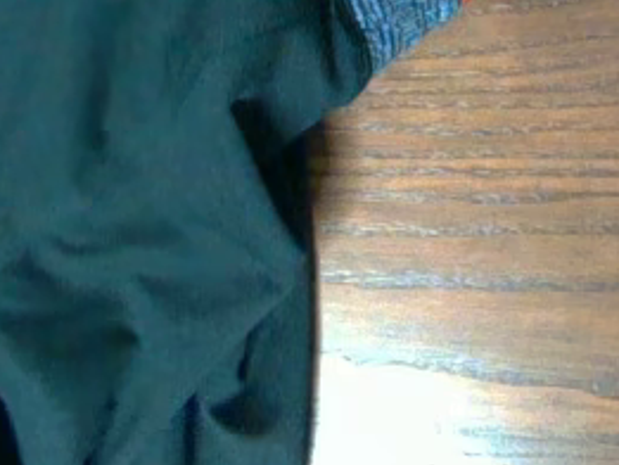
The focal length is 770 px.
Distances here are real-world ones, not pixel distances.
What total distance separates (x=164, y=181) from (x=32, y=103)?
2.30 inches

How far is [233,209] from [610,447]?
0.466 feet

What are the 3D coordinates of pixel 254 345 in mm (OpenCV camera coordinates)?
(-19, 39, 263)

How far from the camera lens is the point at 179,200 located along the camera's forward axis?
0.265 meters

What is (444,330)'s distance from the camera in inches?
9.75

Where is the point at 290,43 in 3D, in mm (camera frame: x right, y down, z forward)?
(-6, -58, 238)

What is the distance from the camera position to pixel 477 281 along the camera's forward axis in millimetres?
244

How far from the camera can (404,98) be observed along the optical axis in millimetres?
245

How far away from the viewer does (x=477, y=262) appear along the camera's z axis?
243mm

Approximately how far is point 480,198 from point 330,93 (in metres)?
0.057

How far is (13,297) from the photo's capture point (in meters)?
0.285

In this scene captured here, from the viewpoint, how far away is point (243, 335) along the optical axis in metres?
0.263

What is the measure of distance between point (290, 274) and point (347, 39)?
7.7 cm

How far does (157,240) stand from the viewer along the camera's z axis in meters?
0.269

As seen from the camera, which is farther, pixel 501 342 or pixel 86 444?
pixel 86 444

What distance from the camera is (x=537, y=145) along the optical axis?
0.236m

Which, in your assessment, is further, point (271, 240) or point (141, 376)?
point (141, 376)

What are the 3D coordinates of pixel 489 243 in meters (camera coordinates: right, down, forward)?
(0.057, 0.003, 0.242)

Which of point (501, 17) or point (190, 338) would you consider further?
point (190, 338)

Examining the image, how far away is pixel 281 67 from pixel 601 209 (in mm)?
107

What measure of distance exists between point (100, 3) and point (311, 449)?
0.554 feet
